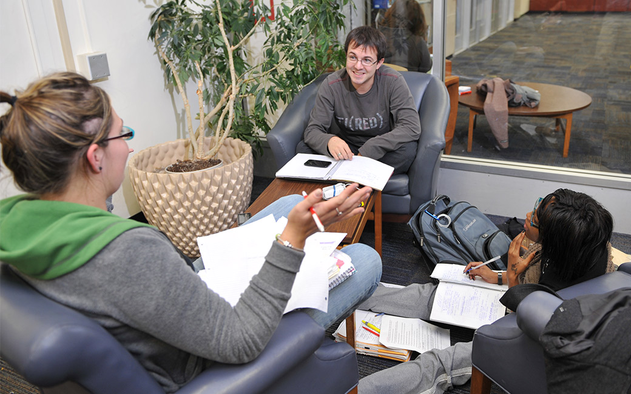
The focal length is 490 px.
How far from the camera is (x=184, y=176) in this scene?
2521mm

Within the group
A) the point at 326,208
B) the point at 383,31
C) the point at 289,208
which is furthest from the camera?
the point at 383,31

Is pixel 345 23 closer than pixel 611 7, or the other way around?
pixel 611 7

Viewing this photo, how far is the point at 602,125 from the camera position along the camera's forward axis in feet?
9.64

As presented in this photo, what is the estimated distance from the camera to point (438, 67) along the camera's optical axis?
3242 millimetres

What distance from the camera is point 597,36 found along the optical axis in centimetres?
279

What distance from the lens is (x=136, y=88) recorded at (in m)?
2.97

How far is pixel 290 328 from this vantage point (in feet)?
3.85

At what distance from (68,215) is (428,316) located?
1582 mm

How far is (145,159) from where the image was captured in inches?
111

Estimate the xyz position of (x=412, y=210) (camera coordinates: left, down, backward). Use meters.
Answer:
(-0.55, 0.07, -2.73)

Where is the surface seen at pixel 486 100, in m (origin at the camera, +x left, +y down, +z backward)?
(-1.13, -0.64, -3.21)

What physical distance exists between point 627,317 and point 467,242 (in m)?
1.34

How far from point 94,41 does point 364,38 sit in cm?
149

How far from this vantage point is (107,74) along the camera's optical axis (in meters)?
2.76

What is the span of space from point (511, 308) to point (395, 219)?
135 centimetres

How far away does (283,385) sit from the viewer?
47.9 inches

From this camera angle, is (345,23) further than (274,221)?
Yes

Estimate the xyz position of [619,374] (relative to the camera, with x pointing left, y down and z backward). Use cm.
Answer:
(-66, 39, -106)

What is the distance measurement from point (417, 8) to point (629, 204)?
175cm

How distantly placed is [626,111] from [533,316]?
2.25 meters

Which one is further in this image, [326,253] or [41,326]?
[326,253]

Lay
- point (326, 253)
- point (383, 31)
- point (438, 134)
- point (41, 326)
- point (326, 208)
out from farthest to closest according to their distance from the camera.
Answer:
point (383, 31) → point (438, 134) → point (326, 253) → point (326, 208) → point (41, 326)
